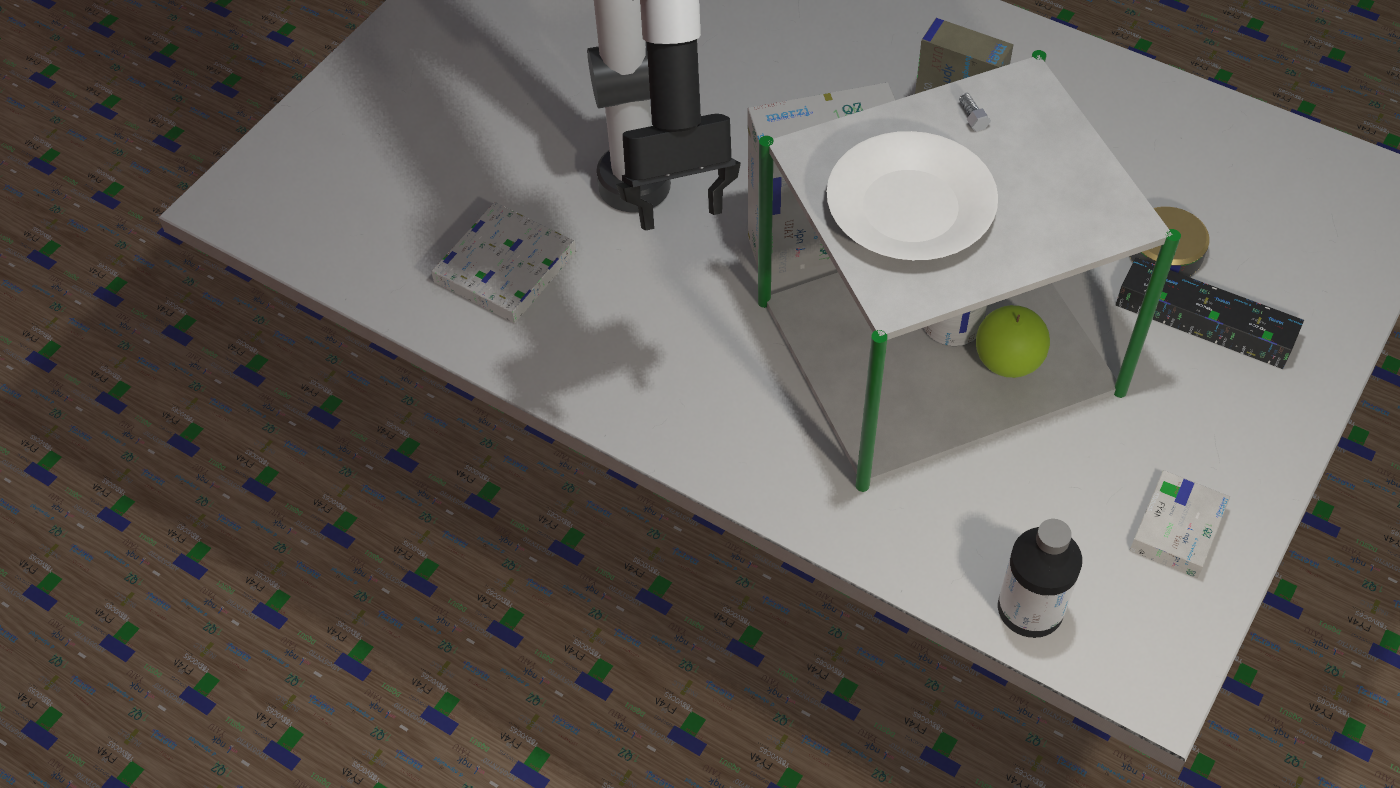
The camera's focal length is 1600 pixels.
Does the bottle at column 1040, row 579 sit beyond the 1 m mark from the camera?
Yes.
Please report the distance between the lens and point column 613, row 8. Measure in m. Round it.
1.6 m.
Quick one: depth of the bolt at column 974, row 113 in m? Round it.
1.6 m.
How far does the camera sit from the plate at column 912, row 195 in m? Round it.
1.5 m.
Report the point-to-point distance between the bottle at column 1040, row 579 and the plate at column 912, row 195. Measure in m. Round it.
0.4 m.
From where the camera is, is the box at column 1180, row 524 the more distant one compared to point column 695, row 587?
No.
